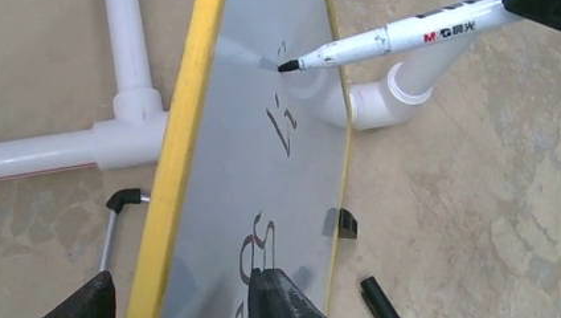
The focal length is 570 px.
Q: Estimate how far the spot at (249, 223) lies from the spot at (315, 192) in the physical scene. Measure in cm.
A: 11.0 cm
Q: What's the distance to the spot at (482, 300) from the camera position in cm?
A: 42.2 cm
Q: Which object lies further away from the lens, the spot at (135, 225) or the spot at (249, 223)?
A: the spot at (135, 225)
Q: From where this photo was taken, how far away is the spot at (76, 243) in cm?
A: 37.5 cm
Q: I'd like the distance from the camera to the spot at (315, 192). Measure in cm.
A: 28.0 cm
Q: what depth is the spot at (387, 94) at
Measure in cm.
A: 41.7 cm
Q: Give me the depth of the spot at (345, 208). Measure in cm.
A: 42.3 cm
